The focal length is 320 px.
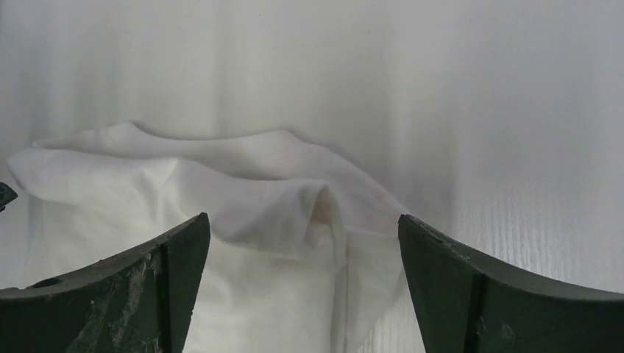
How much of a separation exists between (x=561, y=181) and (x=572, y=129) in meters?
0.03

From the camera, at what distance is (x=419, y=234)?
121 mm

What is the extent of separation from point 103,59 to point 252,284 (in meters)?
0.23

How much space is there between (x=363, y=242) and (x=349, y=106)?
0.265 feet

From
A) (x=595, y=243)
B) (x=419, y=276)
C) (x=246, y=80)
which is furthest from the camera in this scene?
(x=246, y=80)

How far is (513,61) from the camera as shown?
0.541ft

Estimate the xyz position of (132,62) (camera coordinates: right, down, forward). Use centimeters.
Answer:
(-14.5, -9.4, 25.5)

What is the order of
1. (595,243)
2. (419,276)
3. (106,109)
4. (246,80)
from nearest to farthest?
(419,276), (595,243), (246,80), (106,109)

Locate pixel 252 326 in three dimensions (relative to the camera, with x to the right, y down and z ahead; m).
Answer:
(-0.034, 0.086, 0.183)

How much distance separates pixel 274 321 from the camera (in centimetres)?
17.9

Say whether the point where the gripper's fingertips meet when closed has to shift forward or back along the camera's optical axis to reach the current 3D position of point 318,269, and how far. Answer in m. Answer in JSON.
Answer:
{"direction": "forward", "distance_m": 0.023}

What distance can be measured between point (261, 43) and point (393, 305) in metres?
0.19

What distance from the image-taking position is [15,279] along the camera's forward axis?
0.940 feet

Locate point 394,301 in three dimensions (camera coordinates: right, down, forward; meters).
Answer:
(0.046, 0.068, 0.176)

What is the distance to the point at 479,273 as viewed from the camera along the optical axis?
8.2 cm

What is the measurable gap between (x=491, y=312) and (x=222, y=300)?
0.15 metres

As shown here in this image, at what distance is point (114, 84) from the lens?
0.26 m

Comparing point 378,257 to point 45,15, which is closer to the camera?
point 378,257

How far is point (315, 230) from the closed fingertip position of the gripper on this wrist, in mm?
23

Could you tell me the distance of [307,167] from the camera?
19.8 centimetres

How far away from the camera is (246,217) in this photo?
174 millimetres

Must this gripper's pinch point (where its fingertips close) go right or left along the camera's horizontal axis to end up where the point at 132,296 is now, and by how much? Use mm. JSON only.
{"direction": "left", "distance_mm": 42}

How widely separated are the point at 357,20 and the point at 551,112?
118 mm

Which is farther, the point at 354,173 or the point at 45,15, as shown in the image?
the point at 45,15

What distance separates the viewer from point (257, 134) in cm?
21.2

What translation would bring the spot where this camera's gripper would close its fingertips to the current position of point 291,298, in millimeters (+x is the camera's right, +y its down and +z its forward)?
(-7, 46, 27)

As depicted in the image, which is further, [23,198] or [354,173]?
[23,198]
